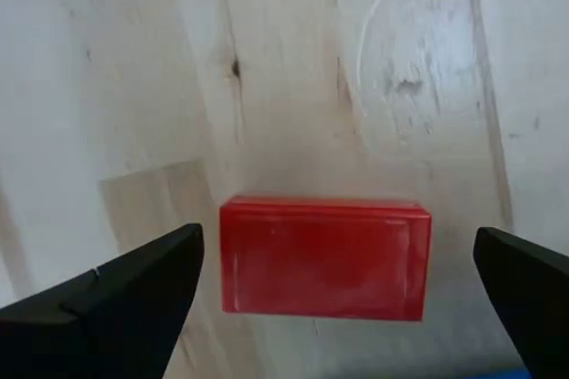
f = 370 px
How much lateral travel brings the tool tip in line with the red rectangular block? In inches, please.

0.2 in left

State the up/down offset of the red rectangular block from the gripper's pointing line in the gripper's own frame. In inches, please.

0.2 in down

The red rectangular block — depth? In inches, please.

4.4 in

